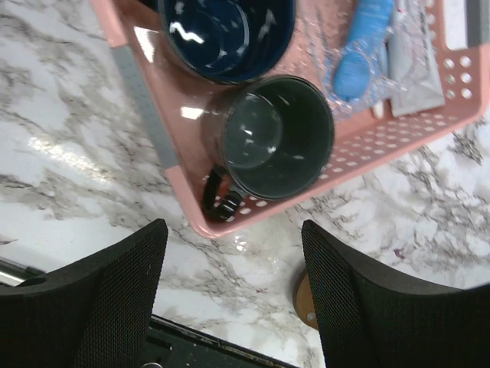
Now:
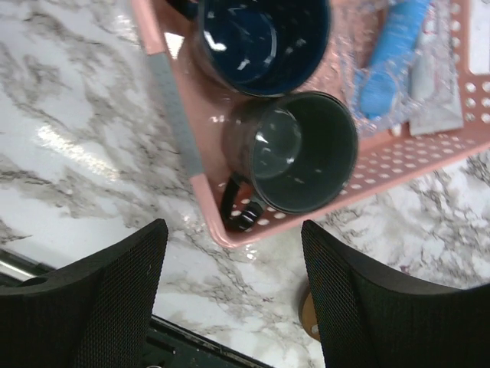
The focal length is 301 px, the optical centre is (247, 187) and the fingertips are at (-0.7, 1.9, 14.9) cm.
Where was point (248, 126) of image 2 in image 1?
[221, 115]
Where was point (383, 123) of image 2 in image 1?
[359, 104]
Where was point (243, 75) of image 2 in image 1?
[219, 65]
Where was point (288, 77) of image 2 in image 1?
[259, 63]
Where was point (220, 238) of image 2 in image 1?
[201, 228]
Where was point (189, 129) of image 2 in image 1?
[161, 122]
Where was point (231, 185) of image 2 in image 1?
[213, 177]
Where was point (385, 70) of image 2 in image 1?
[358, 50]
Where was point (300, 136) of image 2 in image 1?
[280, 124]
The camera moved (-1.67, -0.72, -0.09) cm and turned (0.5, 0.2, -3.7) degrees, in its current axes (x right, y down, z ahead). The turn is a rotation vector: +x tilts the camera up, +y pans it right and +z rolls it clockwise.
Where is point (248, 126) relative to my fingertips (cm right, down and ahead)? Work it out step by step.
In image 1: (221, 115)
Lens distortion: small
Without the rotation = (221, 115) rotated by (-0.5, -0.2, 3.7) degrees = (225, 116)
Shift in x = 225 - 248 = -23 px
Pixels from centre = 225 - 247 = -22 px
Depth = (focal length × move right - pixels from centre × move ahead) / shift = (301 × (-1.67) - (-22) × (-0.09)) / (-23) = (-502.67 - 1.98) / (-23) = -504.65 / (-23) = 21.9 cm
Right of the camera = (x - centre x) × depth / focal length = (248 - 247) × 21.9 / 301 = 0.1 cm
Down from the camera = (y - centre y) × depth / focal length = (126 - 187) × 21.9 / 301 = -4.4 cm
Offset = (right, down, depth) - fingertips = (0.1, -4.4, 21.9) - (-0.7, 1.9, 14.9) = (0.8, -6.3, 7.0) cm
Between the fingers? no
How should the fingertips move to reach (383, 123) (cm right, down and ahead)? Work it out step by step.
In image 1: (359, 104)
Lens distortion: small
Without the rotation = (359, 104) rotated by (-0.5, -0.2, 3.7) degrees = (363, 114)
Shift in x = 363 - 383 = -20 px
Pixels from centre = 363 - 247 = 116 px
Depth = (focal length × move right - pixels from centre × move ahead) / shift = (301 × (-1.67) - 116 × (-0.09)) / (-20) = (-502.67 - (-10.44)) / (-20) = -492.23 / (-20) = 24.6 cm
Right of the camera = (x - centre x) × depth / focal length = (383 - 247) × 24.6 / 301 = 11.1 cm
Down from the camera = (y - centre y) × depth / focal length = (123 - 187) × 24.6 / 301 = -5.2 cm
Offset = (right, down, depth) - fingertips = (11.1, -5.2, 24.6) - (-0.7, 1.9, 14.9) = (11.8, -7.1, 9.7) cm
Between the fingers? no
